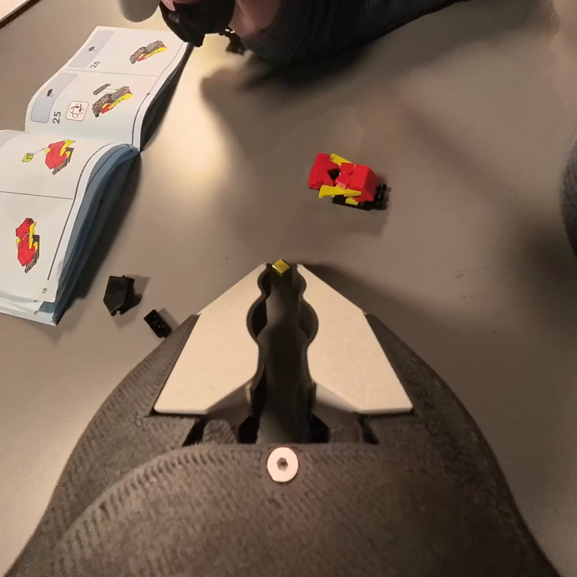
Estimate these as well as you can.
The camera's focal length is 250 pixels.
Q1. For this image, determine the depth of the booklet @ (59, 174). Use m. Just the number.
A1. 0.160

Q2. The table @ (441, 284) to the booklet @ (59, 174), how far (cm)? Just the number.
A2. 24.5

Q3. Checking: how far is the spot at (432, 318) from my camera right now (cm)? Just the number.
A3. 14.2

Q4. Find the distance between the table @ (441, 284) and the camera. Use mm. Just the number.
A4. 148

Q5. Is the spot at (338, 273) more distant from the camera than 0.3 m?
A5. No.

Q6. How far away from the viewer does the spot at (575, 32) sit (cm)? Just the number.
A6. 20.2

